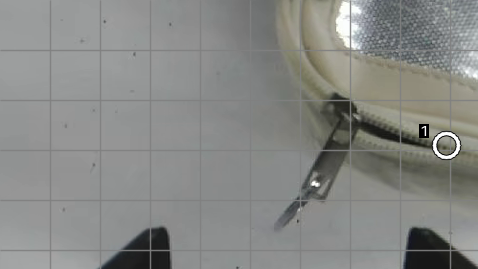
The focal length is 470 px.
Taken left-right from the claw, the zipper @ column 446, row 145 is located 5 centimeters to the right.
